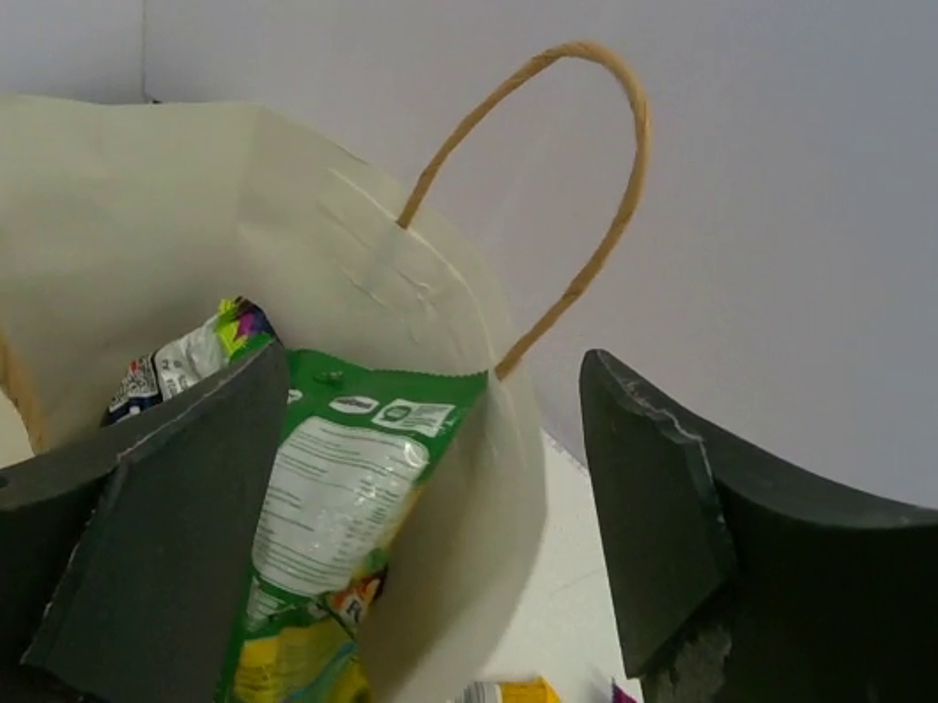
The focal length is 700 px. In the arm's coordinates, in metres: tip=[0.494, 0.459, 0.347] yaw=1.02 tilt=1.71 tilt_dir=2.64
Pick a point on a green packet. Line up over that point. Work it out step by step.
Green packet: pixel (340, 500)
Going straight down, the gripper lands at: (327, 583)
Error right in the picture ≈ -0.002 m
Error up in the picture ≈ 0.020 m
Picture right, in the arm's axes = (cos(yaw), sin(yaw)) = (cos(1.02), sin(1.02)) = (0.523, 0.852)
Picture up, in the arm's axes = (-sin(yaw), cos(yaw)) = (-0.852, 0.523)
Move = error right × picture right + error up × picture up = -0.002 × (0.523, 0.852) + 0.020 × (-0.852, 0.523) = (-0.018, 0.009) m
New position = tip + move = (0.494, 0.459) + (-0.018, 0.009) = (0.476, 0.468) m
Distance to move = √((-0.018)² + 0.009²) = 0.02012 m
Lined up before moving (within 0.02 m)? 0.02012 ≥ 0.02, so no
